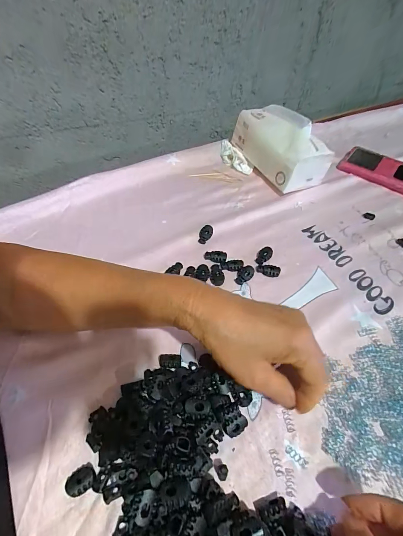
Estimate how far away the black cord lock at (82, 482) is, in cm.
23.2
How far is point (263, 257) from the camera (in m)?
0.385
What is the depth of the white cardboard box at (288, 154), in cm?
49.2
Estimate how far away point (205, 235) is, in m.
0.401
